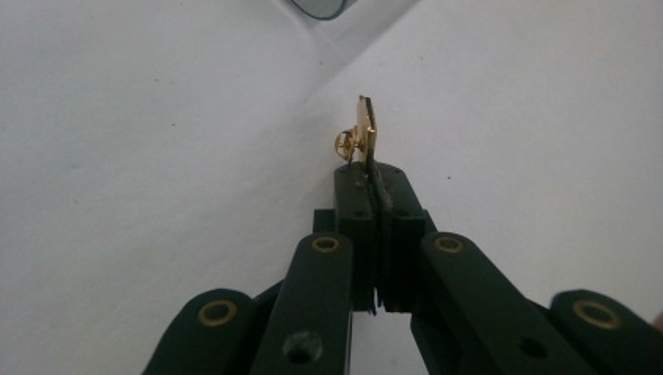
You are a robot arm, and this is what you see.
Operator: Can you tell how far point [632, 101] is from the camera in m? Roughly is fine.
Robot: 0.17 m
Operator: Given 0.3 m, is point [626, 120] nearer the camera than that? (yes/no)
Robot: yes
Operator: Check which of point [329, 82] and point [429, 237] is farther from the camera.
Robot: point [329, 82]
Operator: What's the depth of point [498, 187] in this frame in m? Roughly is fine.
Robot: 0.14 m
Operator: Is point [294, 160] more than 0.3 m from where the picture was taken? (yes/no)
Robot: no
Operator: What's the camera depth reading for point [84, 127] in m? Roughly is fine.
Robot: 0.10 m
